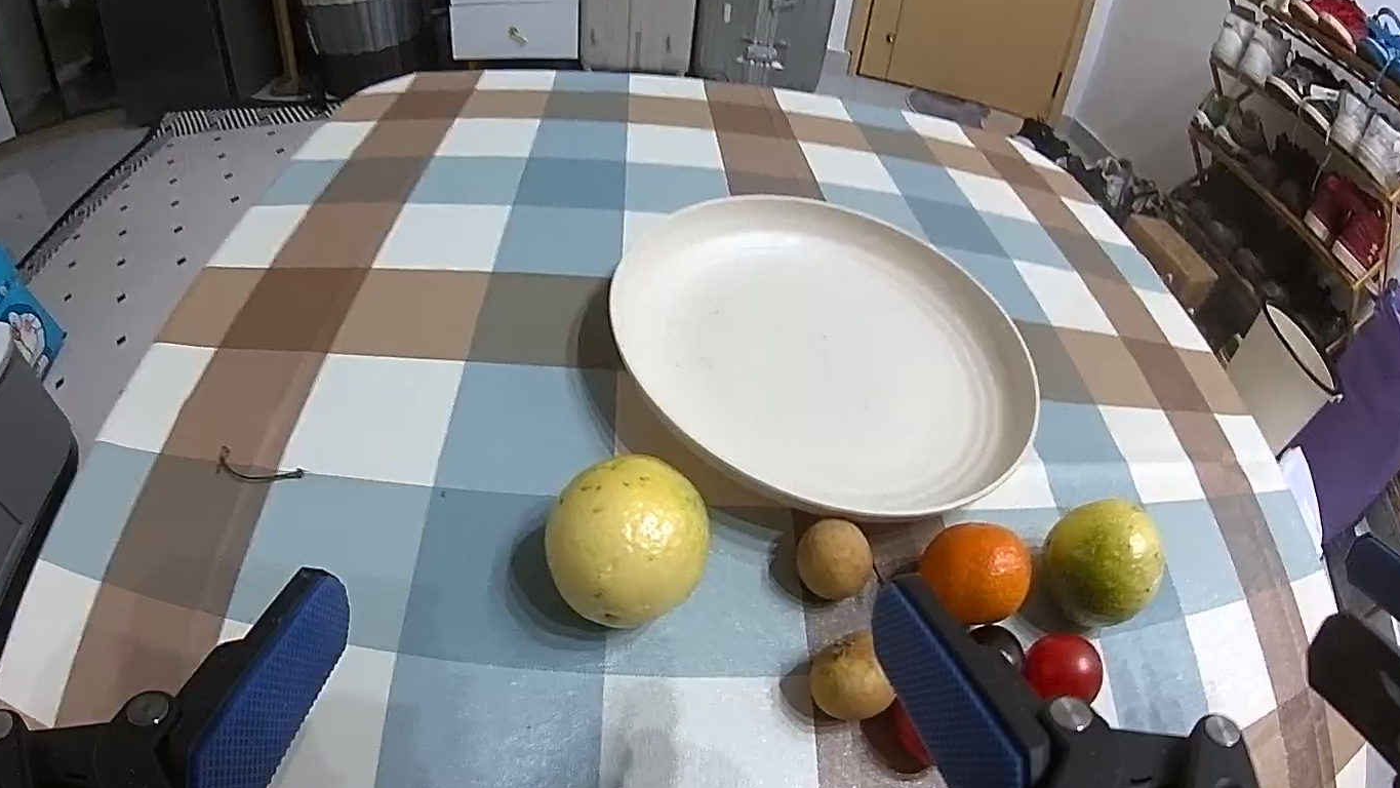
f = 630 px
1. Which is horizontally closer to the left edge of the image, the yellow-green fruit seen at (x=629, y=535) or the round fruit seen at (x=976, y=566)?
The yellow-green fruit.
2. From the camera's view, to catch the round fruit seen at (x=976, y=566) before it topples sideways into the yellow-green fruit seen at (x=629, y=535), put the support on its right or left side?
Left.
